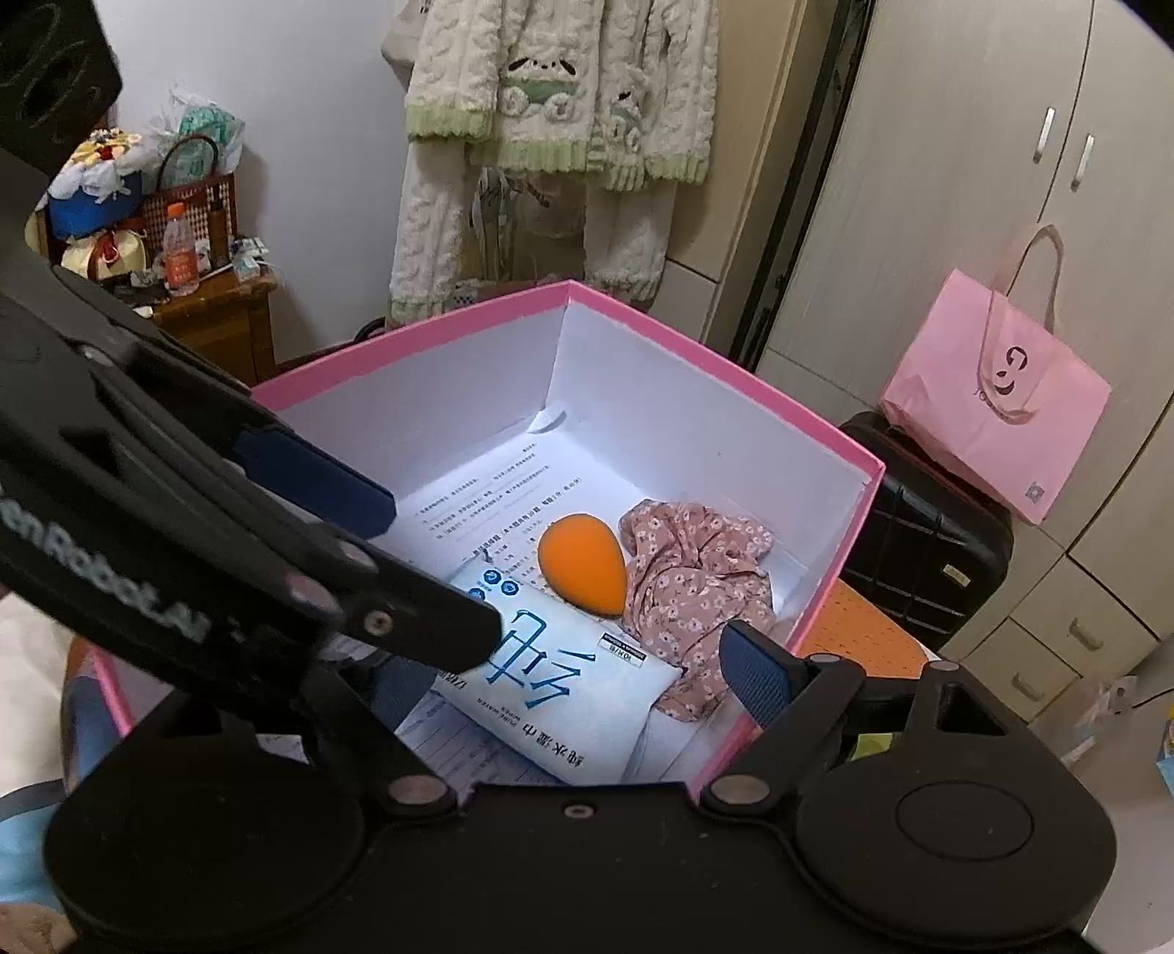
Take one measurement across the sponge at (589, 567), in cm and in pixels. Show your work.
Actual size ≈ 4.0 cm
Endpoints: (544, 579), (623, 559)
Size in the image = √((623 - 544)² + (579 - 559)²) = 81 px
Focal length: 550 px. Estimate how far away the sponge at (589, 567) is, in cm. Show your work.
Depth = focal length × actual size / size in the image = 550 × 4.0 / 81 = 27.2 cm
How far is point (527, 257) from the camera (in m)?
1.305
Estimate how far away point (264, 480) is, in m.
0.143
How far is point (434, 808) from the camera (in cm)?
5.4
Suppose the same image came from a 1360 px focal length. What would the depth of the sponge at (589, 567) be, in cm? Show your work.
Depth = focal length × actual size / size in the image = 1360 × 4.0 / 81 = 67.2 cm
